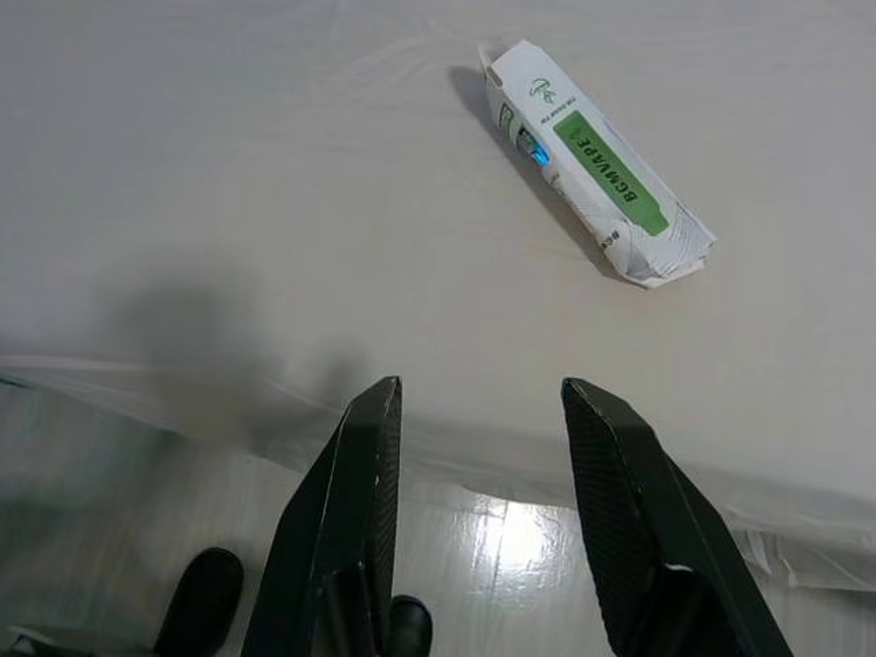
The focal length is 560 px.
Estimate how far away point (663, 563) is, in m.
0.067
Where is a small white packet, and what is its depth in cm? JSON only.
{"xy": [652, 238], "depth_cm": 26.3}
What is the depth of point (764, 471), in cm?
26.7
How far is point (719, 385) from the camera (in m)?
0.273
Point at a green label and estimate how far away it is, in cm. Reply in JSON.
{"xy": [591, 151], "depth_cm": 27.4}
